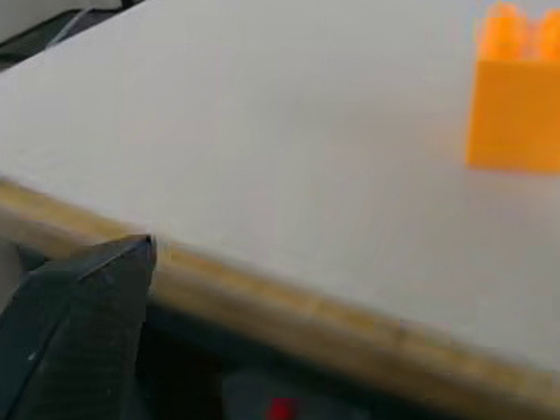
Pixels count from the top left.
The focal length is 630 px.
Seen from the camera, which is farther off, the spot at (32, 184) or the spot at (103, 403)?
The spot at (32, 184).
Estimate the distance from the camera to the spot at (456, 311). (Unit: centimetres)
15.5 centimeters.
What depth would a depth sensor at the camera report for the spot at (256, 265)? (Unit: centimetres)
18.2 centimeters.
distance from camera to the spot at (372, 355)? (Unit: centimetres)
16.6 centimeters.
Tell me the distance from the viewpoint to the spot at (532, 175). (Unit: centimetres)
19.8 centimeters.
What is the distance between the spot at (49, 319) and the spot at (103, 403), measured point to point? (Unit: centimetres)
1.5 centimeters.
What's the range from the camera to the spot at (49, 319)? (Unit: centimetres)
7.0 centimeters.
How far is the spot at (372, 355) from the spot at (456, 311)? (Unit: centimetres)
2.6 centimeters.
